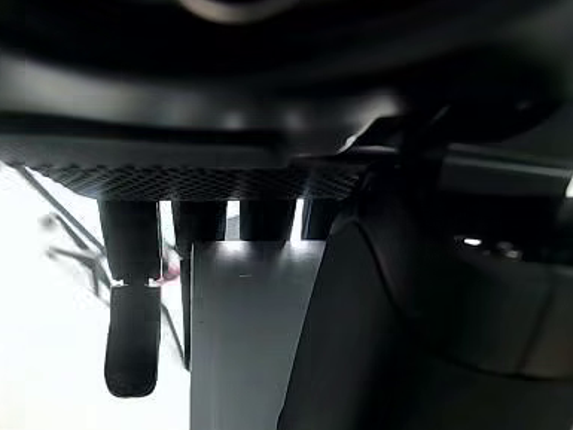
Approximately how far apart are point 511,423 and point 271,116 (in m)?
0.050

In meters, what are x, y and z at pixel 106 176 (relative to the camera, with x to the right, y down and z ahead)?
(-0.030, -0.007, 0.075)

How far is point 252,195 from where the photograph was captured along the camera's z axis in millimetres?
82

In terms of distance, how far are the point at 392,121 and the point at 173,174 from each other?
0.035 meters

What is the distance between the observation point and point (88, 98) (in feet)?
0.181

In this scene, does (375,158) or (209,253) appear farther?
(209,253)

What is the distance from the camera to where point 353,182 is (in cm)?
7.6

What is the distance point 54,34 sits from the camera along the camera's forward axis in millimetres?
51

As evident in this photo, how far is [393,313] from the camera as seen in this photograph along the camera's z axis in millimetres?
58

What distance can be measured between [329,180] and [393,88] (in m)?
0.021

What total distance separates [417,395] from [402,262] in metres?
0.018

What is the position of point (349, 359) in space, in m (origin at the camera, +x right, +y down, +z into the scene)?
(0.009, 0.021, 0.064)

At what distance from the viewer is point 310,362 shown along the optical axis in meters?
0.073

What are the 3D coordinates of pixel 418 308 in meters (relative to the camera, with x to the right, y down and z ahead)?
(0.016, 0.012, 0.057)

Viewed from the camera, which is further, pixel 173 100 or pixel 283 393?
pixel 283 393

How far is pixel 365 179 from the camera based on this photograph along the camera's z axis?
66 mm

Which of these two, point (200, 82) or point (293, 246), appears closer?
point (200, 82)

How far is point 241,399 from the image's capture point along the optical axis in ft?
0.311

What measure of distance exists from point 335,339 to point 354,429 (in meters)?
0.013

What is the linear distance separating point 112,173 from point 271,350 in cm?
5.0

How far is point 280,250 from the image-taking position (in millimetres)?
101
